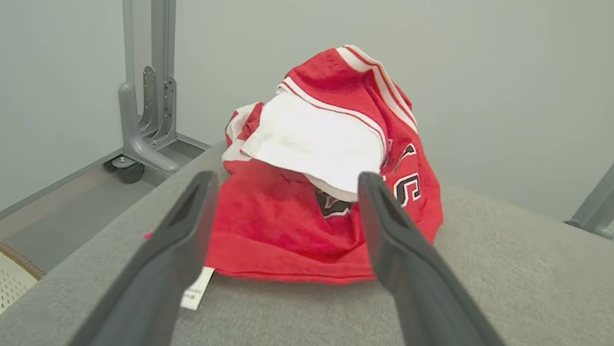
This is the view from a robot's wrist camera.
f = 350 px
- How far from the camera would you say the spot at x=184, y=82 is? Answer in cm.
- 78.9 cm.
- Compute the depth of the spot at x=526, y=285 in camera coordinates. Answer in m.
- 0.310 m.
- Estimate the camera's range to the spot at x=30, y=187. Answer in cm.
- 59.9 cm.
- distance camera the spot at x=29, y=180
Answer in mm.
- 591 mm.
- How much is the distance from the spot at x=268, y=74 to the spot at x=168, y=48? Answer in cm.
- 24.1 cm.
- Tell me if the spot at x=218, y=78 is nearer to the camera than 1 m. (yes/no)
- Yes.
